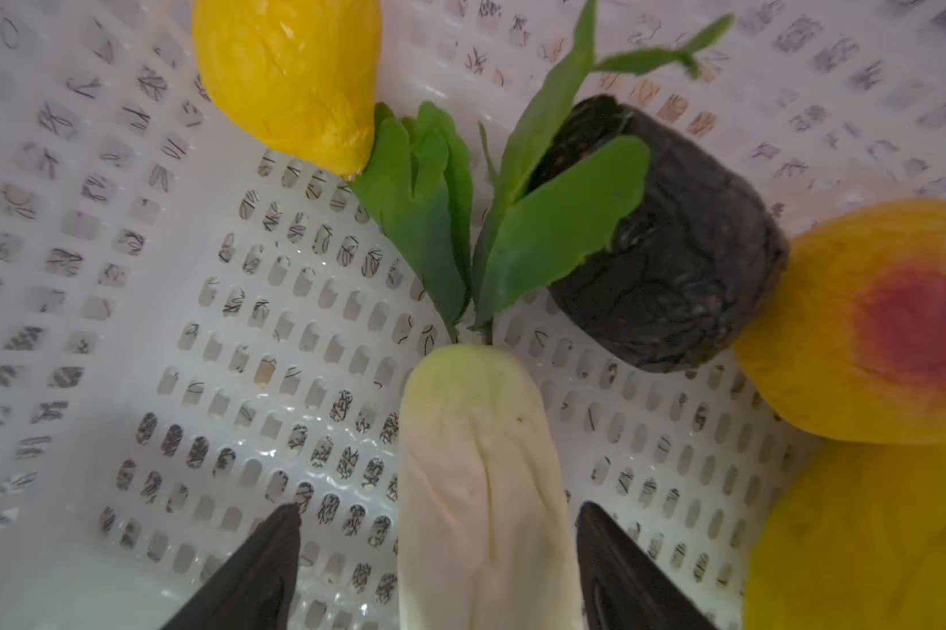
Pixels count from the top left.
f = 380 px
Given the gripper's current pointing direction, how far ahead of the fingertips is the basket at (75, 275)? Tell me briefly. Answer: The basket at (75, 275): 4.0 centimeters.
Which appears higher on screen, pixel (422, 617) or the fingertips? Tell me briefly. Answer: The fingertips are higher in the photo.
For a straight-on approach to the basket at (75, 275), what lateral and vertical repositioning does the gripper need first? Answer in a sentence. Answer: Adjust 10.1 centimeters left and 4.7 centimeters up.
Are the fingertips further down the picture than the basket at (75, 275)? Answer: Yes.
